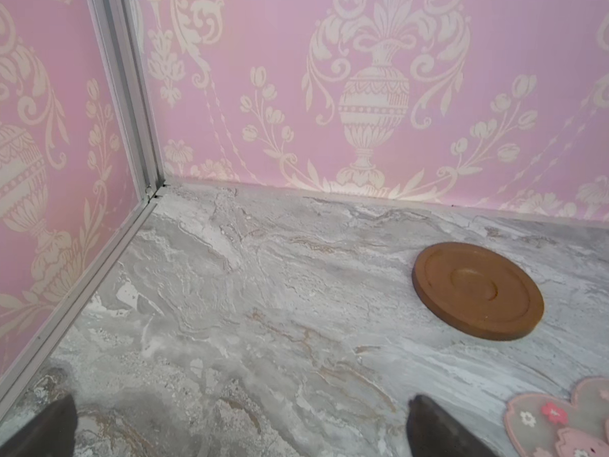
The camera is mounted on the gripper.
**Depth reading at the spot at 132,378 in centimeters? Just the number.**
26.6

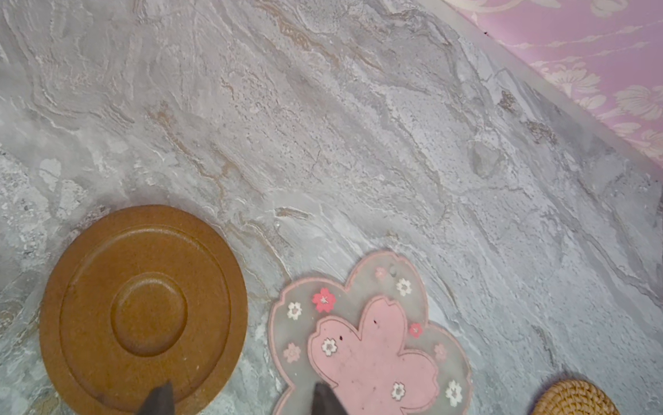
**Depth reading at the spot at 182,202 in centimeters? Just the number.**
22.1

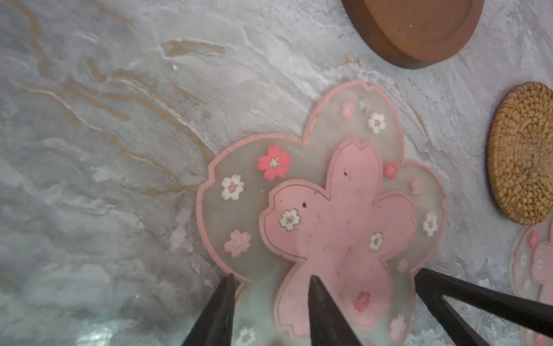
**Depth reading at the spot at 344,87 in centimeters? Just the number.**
11.3

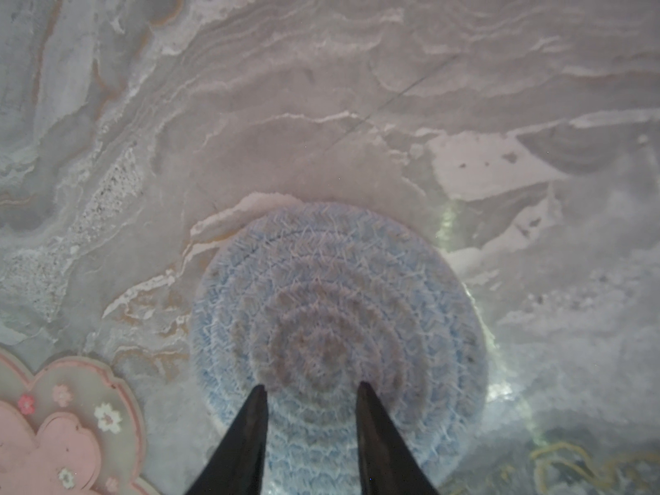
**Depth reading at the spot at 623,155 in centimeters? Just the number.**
8.6

